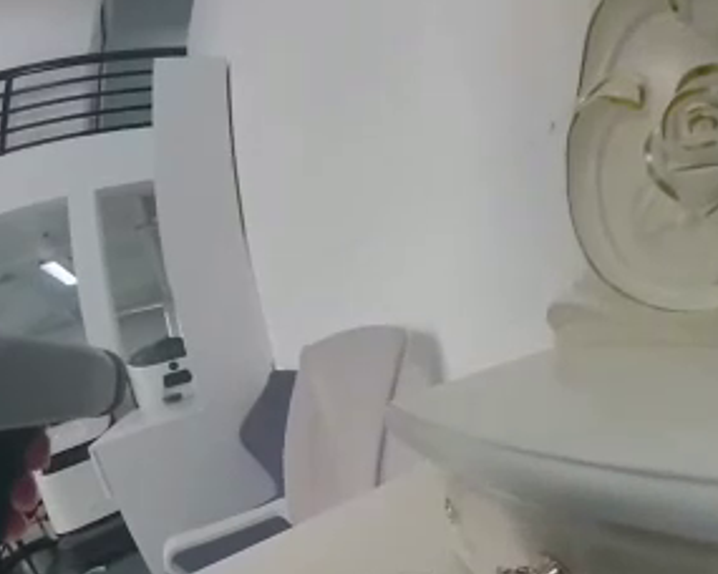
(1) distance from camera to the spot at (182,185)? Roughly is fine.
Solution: Looks like 51 in.
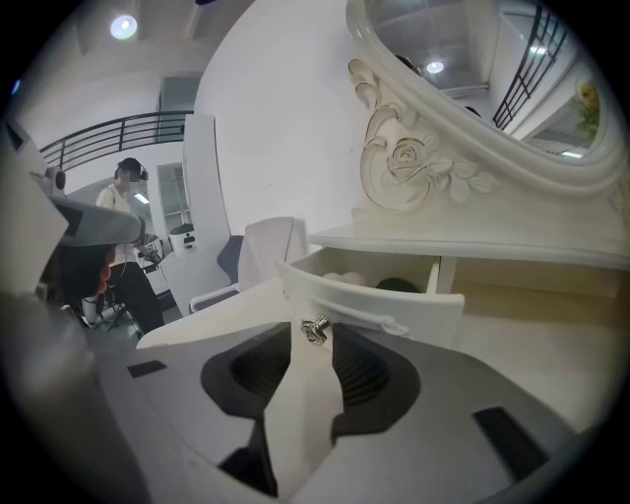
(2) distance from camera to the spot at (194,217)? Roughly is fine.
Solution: Looks like 37 in.
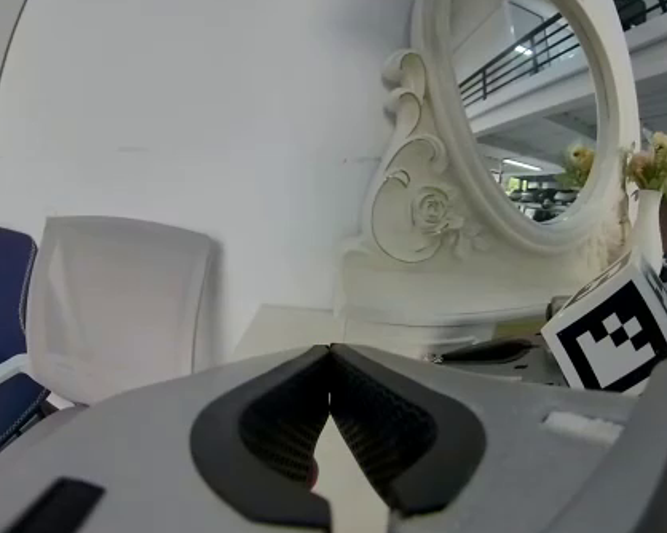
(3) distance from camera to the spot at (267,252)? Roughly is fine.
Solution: Looks like 15 in.
